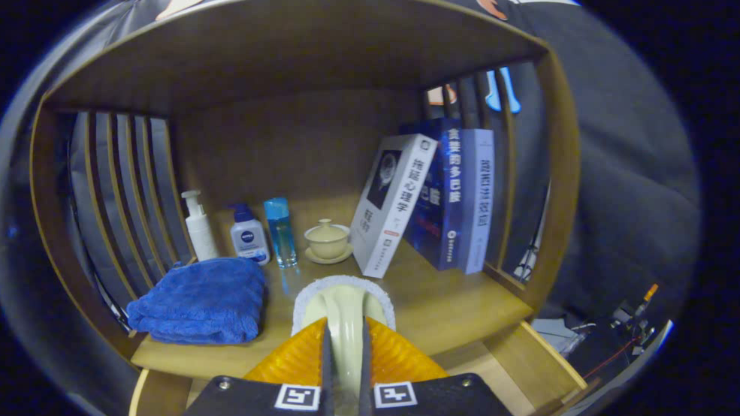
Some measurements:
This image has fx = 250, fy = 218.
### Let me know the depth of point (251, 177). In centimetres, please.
Estimated at 43.8 cm.

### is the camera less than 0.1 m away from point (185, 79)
no

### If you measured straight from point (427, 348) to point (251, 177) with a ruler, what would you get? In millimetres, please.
440 mm

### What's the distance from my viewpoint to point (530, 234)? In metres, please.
0.796 m, roughly.

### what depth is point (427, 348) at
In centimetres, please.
I'd say 21.4 cm.

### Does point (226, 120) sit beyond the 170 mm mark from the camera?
yes

